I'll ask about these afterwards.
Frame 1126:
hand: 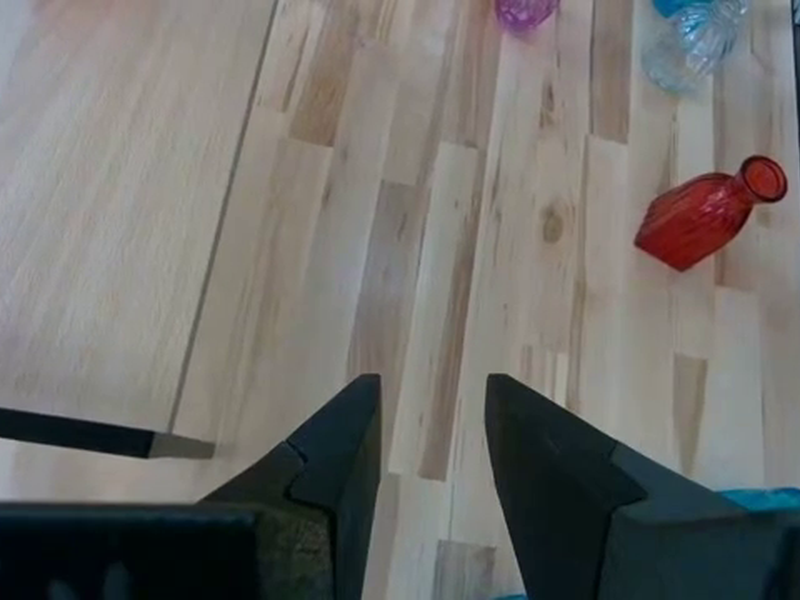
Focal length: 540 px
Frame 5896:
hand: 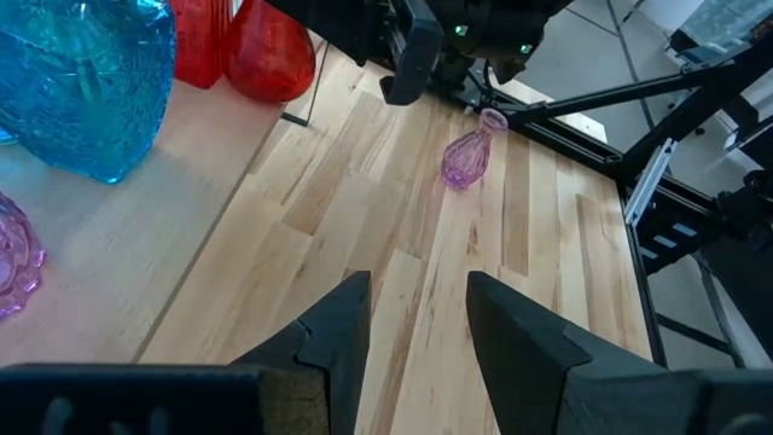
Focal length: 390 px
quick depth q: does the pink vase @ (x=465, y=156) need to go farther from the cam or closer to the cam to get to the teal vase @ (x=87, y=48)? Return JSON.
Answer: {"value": "closer"}
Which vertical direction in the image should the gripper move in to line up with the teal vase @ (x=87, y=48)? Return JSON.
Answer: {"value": "up"}
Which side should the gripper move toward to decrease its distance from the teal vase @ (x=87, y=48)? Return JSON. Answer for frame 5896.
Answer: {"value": "left"}
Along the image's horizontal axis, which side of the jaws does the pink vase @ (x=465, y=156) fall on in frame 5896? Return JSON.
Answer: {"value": "right"}
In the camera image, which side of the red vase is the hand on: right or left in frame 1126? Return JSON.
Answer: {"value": "left"}
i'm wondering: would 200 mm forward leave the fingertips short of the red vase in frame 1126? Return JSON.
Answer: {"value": true}
